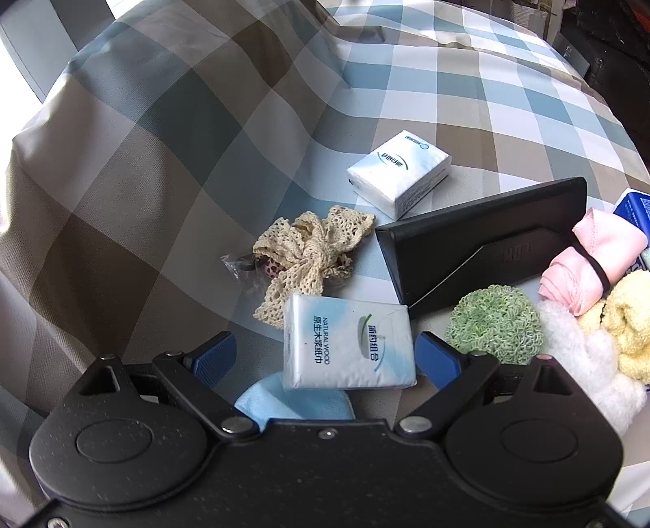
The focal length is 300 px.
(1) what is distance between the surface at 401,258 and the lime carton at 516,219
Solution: can't see any lime carton
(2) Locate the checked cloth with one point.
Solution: 163,163
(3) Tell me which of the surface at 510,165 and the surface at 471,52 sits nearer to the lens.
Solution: the surface at 510,165
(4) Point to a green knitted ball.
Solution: 496,329
